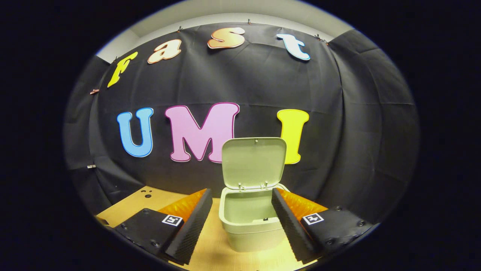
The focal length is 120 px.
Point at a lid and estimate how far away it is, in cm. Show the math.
Location: (253, 154)
Opposite edges: (221, 163), (284, 163)
Apparent span = 284 - 221 = 63 px
True span ≈ 19.2 cm
Distance from the camera = focal length * true span / apparent span = 120 * 19.2 / 63 = 36.6 cm
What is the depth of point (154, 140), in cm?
53.1
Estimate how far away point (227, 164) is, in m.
0.343
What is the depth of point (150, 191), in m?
0.657
